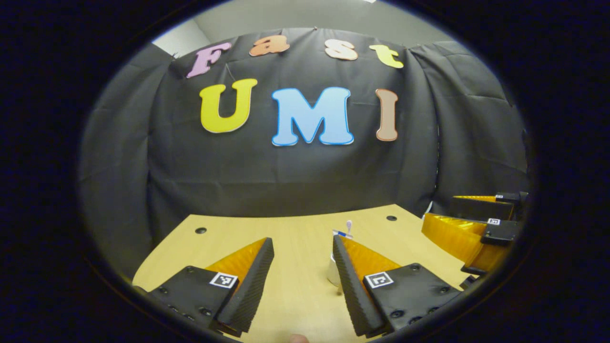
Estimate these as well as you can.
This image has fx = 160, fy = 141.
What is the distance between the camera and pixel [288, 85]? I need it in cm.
Around 58.1 cm.
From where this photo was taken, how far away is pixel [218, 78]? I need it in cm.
About 52.5 cm.
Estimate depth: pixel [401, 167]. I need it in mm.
Its depth is about 731 mm.
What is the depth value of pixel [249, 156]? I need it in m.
Pixel [249, 156] sits about 0.666 m away.
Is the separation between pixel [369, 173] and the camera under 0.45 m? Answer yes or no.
no
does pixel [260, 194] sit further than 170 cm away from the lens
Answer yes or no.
no
